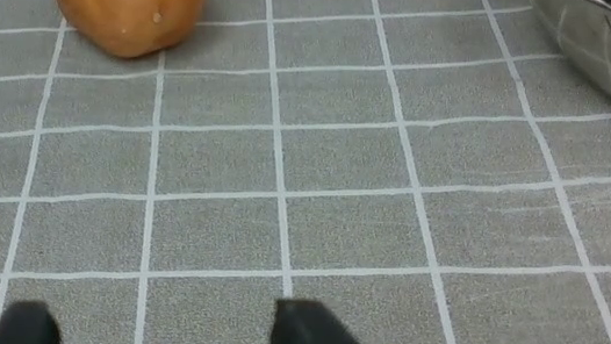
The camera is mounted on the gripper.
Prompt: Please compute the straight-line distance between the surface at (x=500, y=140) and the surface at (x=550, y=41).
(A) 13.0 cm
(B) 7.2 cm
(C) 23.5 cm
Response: B

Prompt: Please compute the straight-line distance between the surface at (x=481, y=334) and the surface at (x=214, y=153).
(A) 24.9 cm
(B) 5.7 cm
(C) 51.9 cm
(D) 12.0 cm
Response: D

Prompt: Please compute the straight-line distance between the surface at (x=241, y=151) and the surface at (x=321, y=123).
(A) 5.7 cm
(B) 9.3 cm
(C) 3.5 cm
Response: C

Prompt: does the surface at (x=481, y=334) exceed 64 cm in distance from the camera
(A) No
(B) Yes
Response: A

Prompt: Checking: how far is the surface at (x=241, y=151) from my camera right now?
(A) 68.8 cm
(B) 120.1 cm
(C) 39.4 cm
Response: C

